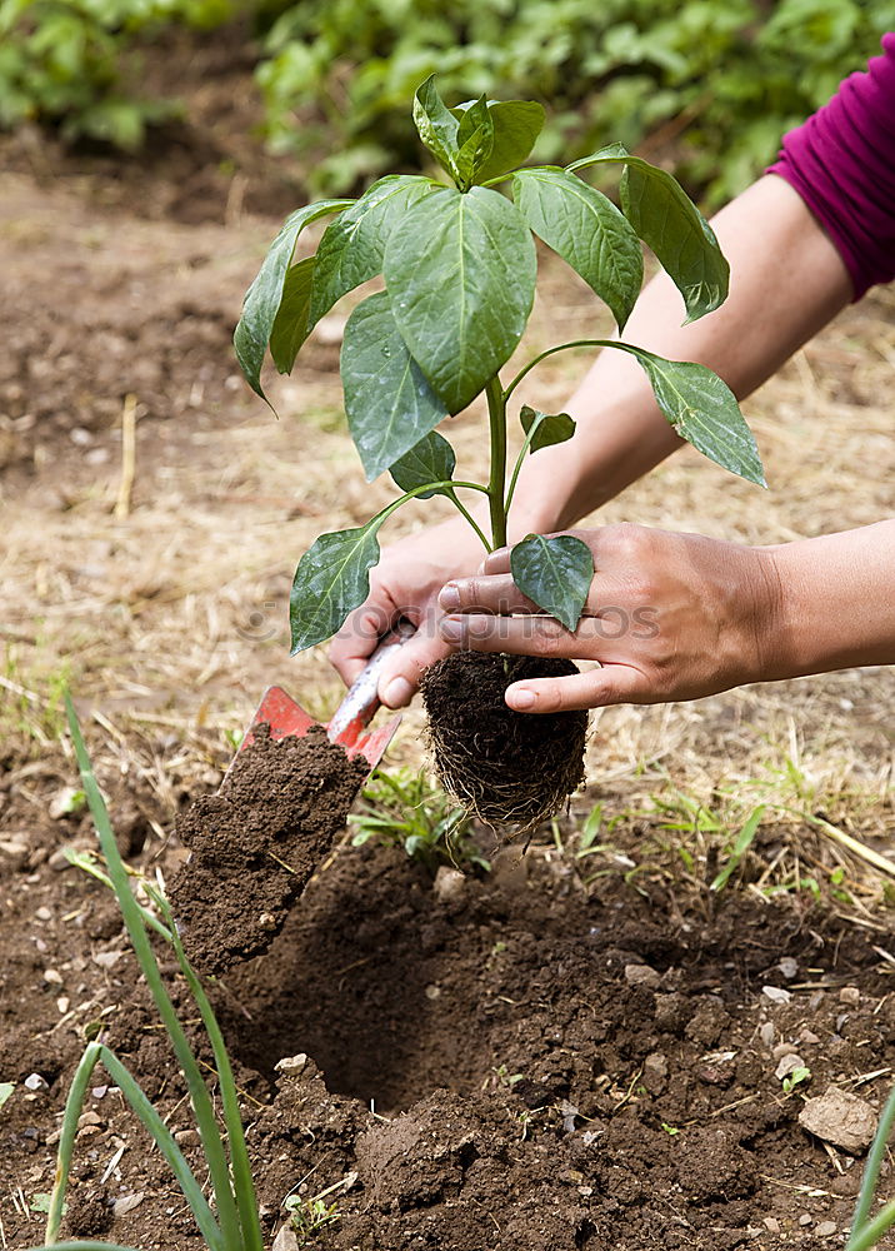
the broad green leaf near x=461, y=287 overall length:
11 cm
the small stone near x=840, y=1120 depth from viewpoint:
108 cm
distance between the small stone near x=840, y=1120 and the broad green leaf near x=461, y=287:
54 cm
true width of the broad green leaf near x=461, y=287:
7 cm
